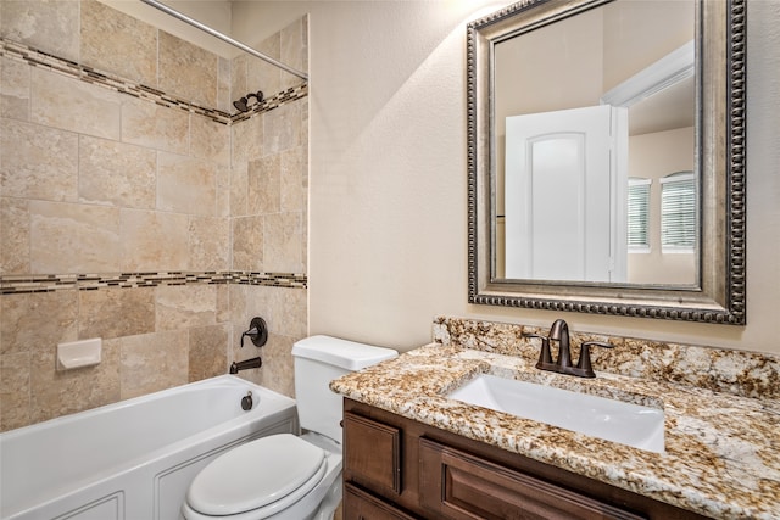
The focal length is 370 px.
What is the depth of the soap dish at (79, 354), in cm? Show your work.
Opposite edges: (56, 357), (102, 350)
Actual span ≈ 20.8 cm
Apparent span = √((102 − 56)² + (357 − 350)²) = 47 px
Distance = focal length × actual span ÷ apparent span = 370 × 20.8 ÷ 47 = 163.7 cm
